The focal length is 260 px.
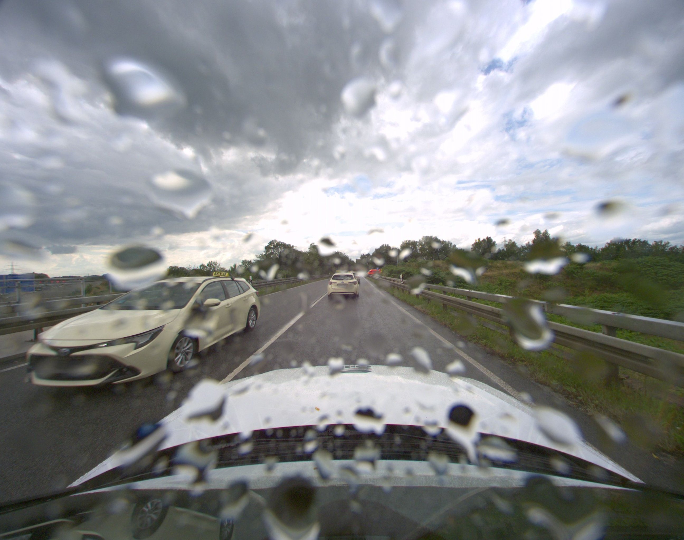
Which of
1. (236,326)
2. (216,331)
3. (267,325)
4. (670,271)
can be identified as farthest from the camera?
(670,271)

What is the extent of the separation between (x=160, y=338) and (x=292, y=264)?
71975 millimetres

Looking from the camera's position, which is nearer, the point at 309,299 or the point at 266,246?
the point at 309,299

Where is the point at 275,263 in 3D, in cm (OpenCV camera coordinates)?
(-2205, -161, 7921)

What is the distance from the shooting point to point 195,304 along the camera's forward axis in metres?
4.88

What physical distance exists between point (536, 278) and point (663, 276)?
74.9 ft

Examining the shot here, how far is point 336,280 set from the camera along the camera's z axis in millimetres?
13733

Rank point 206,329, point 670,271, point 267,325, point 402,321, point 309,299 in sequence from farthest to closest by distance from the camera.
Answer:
1. point 670,271
2. point 309,299
3. point 402,321
4. point 267,325
5. point 206,329

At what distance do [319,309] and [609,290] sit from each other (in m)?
76.3

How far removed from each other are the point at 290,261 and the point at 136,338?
248ft

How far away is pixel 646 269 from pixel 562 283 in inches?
674

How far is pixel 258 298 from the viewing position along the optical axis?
718cm

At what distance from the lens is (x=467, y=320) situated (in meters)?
6.99

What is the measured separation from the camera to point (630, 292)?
5121 centimetres

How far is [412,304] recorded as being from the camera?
11152 mm

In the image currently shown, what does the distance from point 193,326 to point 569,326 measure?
5.83 meters

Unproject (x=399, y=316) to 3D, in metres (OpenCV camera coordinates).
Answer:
(1.73, 1.57, 8.41)

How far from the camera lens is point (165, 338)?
421 centimetres

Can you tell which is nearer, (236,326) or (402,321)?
(236,326)

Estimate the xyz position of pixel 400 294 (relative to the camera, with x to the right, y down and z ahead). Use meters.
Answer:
(3.04, 1.47, 14.48)

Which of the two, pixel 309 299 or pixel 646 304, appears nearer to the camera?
pixel 309 299

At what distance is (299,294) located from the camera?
55.9 feet

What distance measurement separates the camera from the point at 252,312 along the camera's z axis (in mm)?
6657
